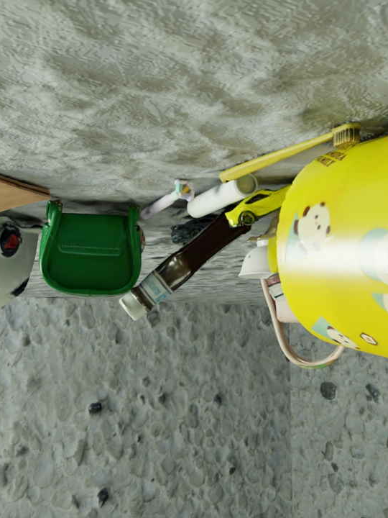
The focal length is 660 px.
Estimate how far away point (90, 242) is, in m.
0.813
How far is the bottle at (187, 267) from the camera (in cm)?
85.9
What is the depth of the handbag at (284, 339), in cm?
131.3
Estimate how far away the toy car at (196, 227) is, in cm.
95.7
